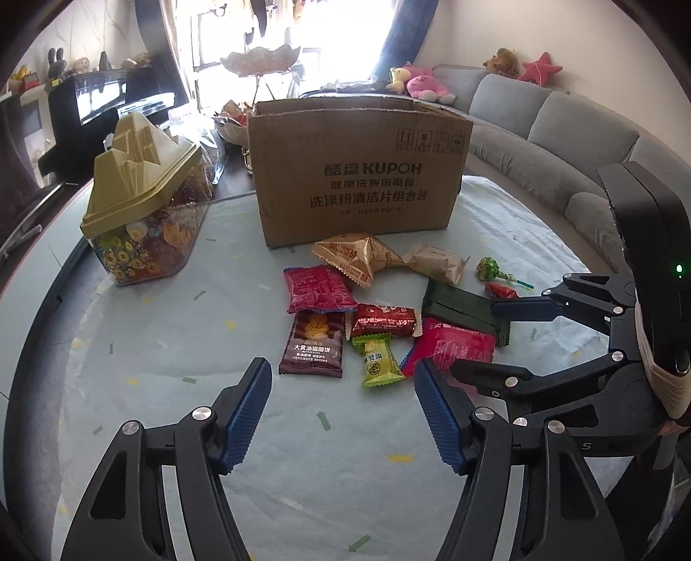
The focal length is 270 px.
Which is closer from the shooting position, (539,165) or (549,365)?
(549,365)

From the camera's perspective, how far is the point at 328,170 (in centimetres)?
23.3

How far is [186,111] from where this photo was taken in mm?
388

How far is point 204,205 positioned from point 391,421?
37.3 centimetres

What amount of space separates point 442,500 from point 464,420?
10.7 cm

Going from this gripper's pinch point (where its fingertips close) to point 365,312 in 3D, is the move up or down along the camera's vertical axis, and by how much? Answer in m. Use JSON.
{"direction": "up", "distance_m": 0.020}

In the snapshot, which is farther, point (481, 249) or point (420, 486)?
point (481, 249)

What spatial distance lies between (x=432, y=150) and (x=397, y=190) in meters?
0.059

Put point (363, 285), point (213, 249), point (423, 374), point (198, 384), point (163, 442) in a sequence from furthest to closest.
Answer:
1. point (213, 249)
2. point (363, 285)
3. point (198, 384)
4. point (423, 374)
5. point (163, 442)

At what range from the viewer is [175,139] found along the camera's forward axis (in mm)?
264

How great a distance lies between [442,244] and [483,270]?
0.068 metres

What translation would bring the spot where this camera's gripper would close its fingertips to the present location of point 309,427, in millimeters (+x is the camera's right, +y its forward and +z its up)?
(-22, 29, -54)

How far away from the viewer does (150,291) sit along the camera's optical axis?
0.242 metres

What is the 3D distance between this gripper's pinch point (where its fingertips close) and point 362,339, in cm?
7.0

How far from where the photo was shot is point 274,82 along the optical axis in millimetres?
565

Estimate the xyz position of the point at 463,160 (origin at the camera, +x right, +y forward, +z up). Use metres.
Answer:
(0.135, 0.248, 0.148)

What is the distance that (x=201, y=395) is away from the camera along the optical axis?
0.170 meters

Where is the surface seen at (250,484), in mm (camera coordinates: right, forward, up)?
(-58, 129, -121)

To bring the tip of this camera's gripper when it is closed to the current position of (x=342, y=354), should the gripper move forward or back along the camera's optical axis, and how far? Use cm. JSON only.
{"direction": "forward", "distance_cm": 6.9}

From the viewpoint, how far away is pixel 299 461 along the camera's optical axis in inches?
5.64

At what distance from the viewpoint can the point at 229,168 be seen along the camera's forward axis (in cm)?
50.5

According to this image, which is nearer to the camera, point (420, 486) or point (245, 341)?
point (420, 486)

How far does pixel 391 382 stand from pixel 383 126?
220mm

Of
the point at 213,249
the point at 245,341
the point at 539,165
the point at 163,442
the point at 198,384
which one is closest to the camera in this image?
the point at 163,442

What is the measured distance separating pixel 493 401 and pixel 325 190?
24.1 centimetres

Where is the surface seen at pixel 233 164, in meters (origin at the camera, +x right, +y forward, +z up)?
(-0.250, 0.521, 0.297)

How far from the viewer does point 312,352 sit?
19.1 cm
